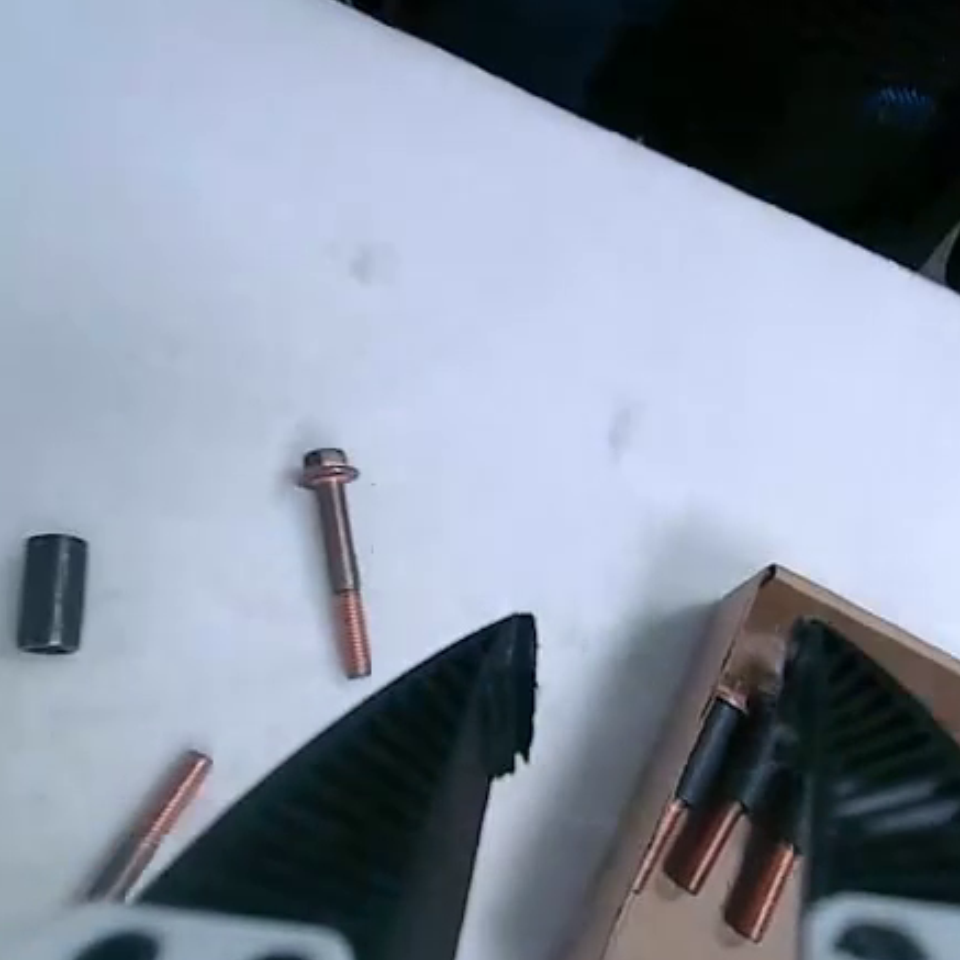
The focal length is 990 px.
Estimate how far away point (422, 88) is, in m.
0.39
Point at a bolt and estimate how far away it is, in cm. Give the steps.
Position in the image: (337, 556)
Edge pixels: (326, 448), (343, 672)
Size in the image = sqrt((343 - 326)**2 + (672 - 448)**2) = 225 px
Actual size ~ 7.1 cm
Distance from the camera = focal length * actual size / size in the image = 990 * 7.1 / 225 = 31.2 cm
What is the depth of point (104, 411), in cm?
32.1
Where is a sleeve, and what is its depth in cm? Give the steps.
Position in the image: (51, 592)
Edge pixels: (48, 654), (55, 533)
Size in the image = sqrt((55 - 48)**2 + (654 - 533)**2) = 121 px
Actual size ~ 3.5 cm
Distance from the camera = focal length * actual size / size in the image = 990 * 3.5 / 121 = 28.6 cm
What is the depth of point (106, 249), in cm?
33.8
